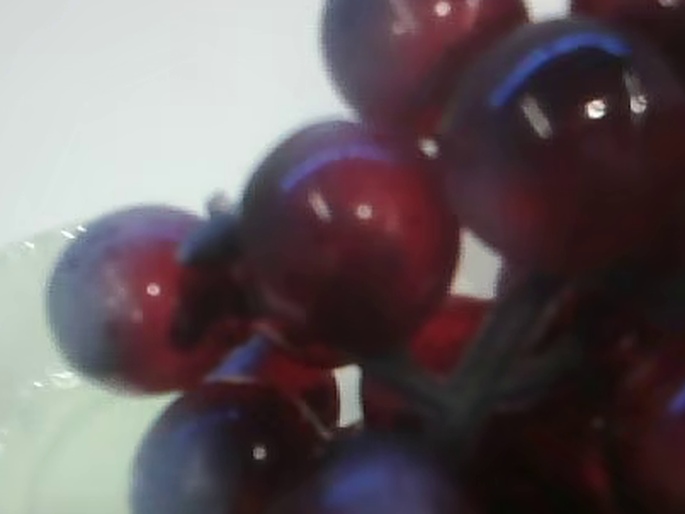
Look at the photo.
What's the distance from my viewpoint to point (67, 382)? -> 380mm
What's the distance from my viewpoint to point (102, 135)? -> 548mm
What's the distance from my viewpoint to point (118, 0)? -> 644mm
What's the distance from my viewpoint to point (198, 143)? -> 529mm
